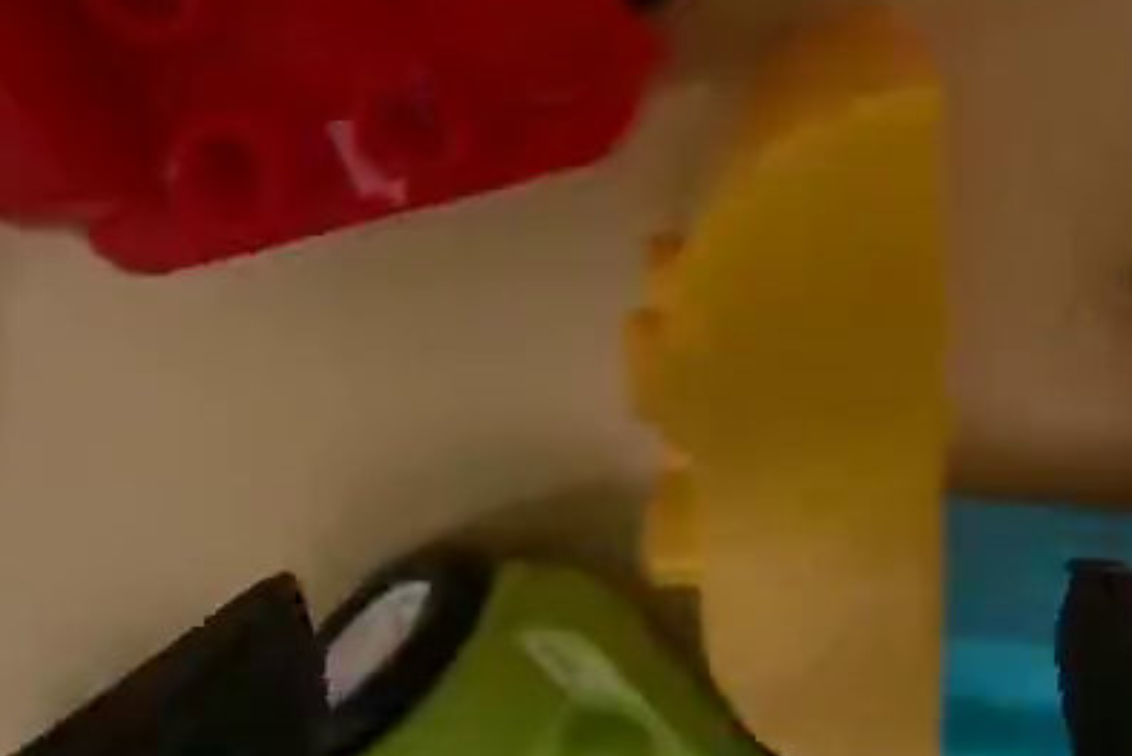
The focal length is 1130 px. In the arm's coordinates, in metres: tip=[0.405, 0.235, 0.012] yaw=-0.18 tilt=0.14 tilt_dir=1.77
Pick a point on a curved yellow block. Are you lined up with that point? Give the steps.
Curved yellow block: pixel (823, 415)
Going straight down, the gripper lands at: (694, 623)
Error right in the image ≈ 0.011 m
Error up in the image ≈ 0.020 m
Image right, in the arm's axes = (cos(yaw), sin(yaw)) = (cos(-0.18), sin(-0.18)) = (0.984, -0.179)
Image up, in the arm's axes = (-sin(yaw), cos(yaw)) = (0.179, 0.984)
Move = error right × image right + error up × image up = 0.011 × (0.984, -0.179) + 0.020 × (0.179, 0.984) = (0.014, 0.018) m
Goal = tip + move = (0.405, 0.235) + (0.014, 0.018) = (0.419, 0.253) m
Length of the move = √(0.014² + 0.018²) = 0.023 m
Lined up (within 0.02 m)? 0.023 ≥ 0.02, so no
